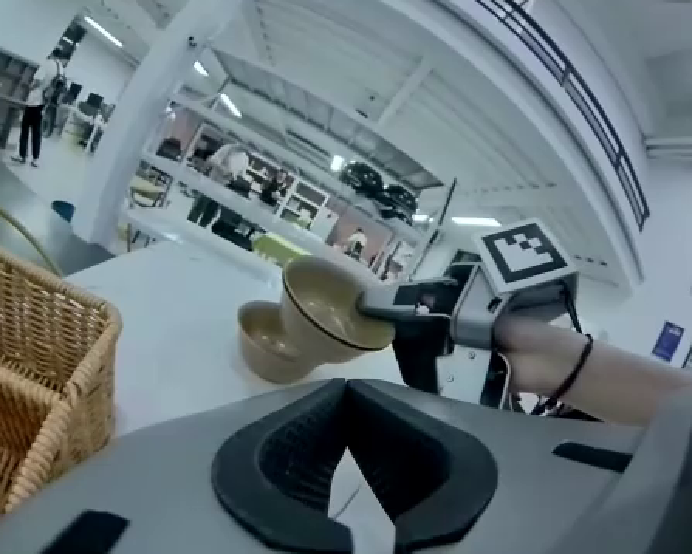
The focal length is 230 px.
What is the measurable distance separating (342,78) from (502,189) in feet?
8.539

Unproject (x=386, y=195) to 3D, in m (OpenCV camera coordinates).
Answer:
(0.246, -0.492, 1.358)

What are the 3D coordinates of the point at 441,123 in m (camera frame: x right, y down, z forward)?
(1.120, -1.766, 2.280)

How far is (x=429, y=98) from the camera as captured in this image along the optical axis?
78.07 inches

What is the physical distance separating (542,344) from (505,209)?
4.093 metres

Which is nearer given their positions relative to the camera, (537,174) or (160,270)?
(160,270)

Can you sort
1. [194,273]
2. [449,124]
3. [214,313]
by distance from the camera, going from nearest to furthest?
1. [214,313]
2. [194,273]
3. [449,124]

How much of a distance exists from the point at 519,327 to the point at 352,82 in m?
3.290

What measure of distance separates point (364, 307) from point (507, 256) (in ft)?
0.443

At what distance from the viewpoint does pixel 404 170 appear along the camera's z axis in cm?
171.5

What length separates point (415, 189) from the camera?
6.360 feet

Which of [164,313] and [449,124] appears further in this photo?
[449,124]

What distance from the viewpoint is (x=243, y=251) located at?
1.900m

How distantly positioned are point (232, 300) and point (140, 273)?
142mm

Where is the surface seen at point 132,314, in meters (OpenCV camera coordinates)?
(-0.228, 0.044, 0.198)

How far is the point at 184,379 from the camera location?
0.587ft

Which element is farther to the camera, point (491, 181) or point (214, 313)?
point (491, 181)

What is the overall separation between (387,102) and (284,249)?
2.200 meters

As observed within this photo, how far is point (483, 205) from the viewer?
3.240 metres

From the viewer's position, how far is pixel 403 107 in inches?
93.09

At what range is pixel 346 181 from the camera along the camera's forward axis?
1.409 m

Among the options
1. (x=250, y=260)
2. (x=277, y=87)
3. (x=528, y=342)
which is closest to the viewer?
(x=528, y=342)

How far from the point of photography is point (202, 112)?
3.598 feet
